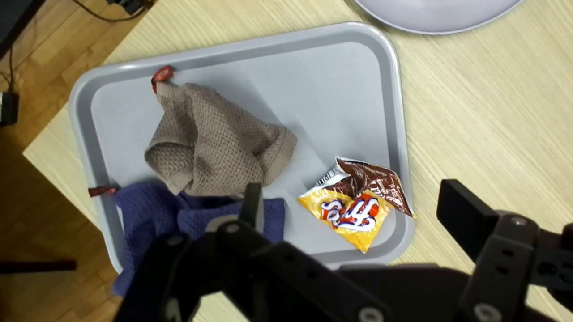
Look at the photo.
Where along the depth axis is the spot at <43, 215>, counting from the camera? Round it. 130 centimeters
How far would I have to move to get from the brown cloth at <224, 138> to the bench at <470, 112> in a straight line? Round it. 30 centimeters
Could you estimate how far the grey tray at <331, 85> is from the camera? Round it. 40 centimeters
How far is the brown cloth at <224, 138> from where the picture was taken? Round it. 35 centimeters
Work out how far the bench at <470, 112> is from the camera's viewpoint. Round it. 40 centimeters
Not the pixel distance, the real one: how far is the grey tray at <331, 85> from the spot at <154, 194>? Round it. 26 centimeters
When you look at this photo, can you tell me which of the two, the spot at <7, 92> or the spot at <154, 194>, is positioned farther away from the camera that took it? The spot at <7, 92>
